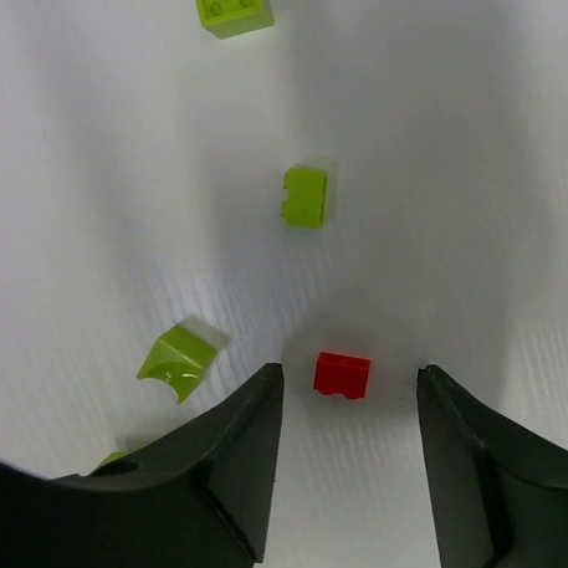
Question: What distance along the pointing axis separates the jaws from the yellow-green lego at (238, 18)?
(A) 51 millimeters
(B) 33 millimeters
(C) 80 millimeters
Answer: A

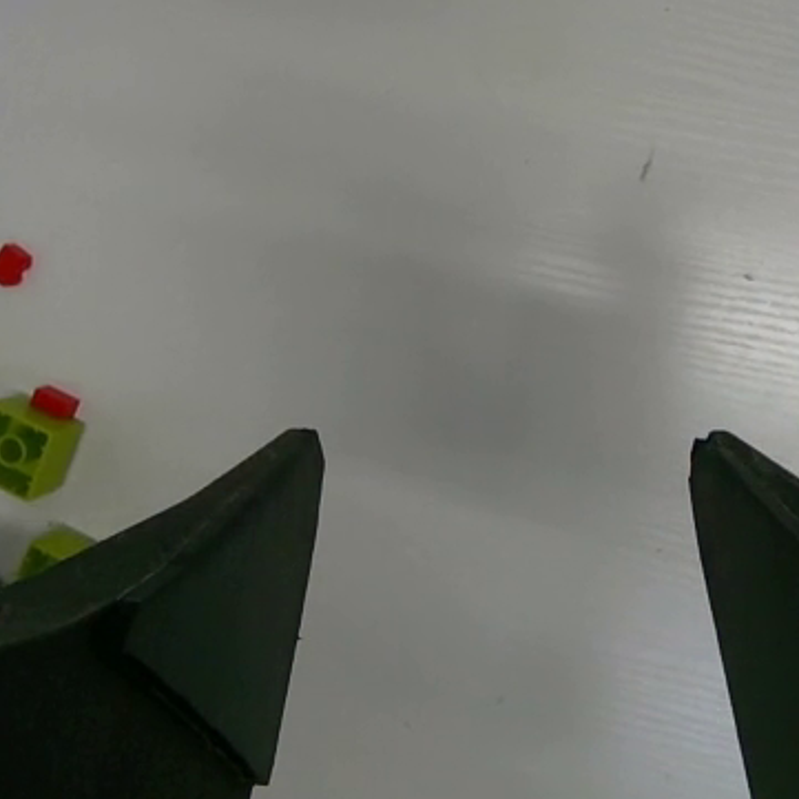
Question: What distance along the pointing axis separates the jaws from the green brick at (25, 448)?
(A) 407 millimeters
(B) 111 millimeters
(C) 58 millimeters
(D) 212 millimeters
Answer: B

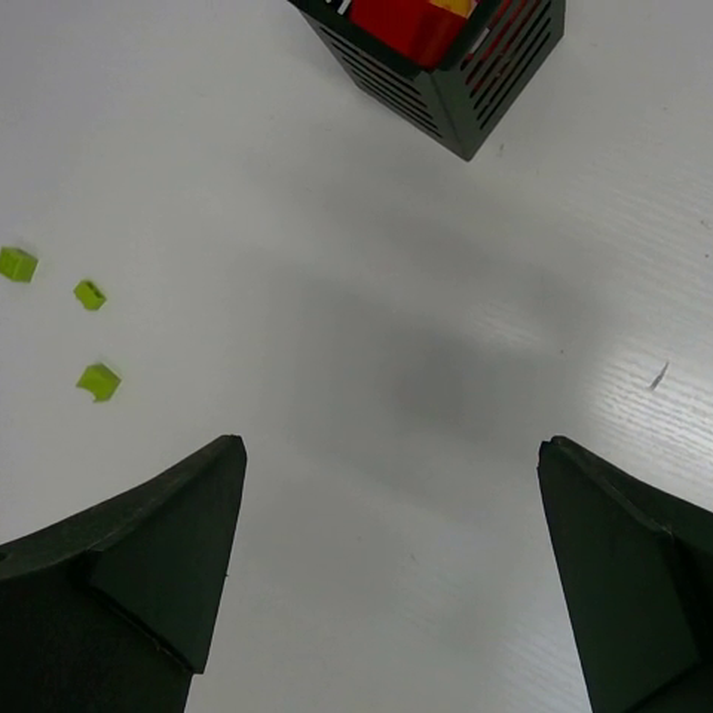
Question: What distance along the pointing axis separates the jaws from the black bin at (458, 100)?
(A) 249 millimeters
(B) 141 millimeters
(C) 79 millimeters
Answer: B

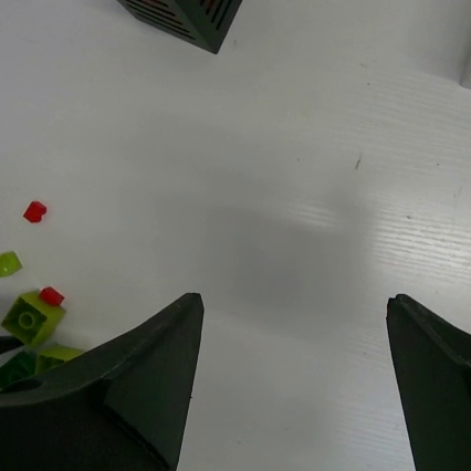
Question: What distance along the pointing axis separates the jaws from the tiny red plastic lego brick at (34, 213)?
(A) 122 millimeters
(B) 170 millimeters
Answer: B

